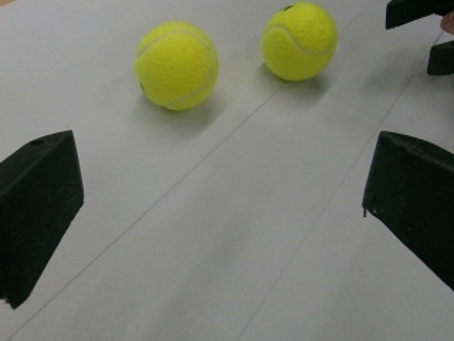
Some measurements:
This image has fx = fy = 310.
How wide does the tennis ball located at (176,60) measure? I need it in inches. 2.4 in.
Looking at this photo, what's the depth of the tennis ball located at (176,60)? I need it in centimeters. 21.7 cm.
